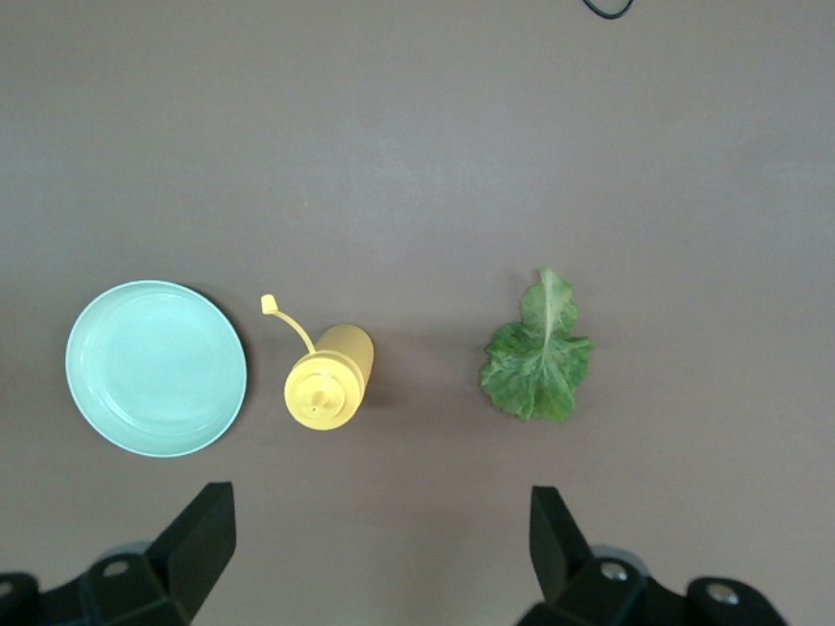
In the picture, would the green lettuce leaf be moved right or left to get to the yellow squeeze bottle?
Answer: Left.
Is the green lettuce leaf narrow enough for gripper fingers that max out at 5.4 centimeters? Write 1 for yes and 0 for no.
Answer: 0
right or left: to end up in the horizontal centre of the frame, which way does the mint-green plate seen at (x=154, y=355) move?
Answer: Right.
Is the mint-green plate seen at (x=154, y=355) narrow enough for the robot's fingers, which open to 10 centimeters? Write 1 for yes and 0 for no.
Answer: 0
